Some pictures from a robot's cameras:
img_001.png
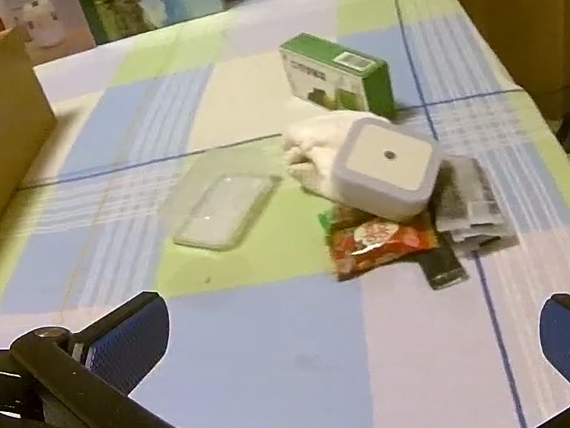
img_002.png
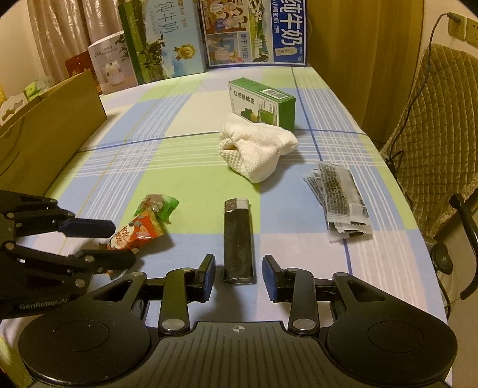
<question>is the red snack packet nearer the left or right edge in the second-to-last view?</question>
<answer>Right.</answer>
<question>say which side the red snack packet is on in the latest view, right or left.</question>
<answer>Left.</answer>
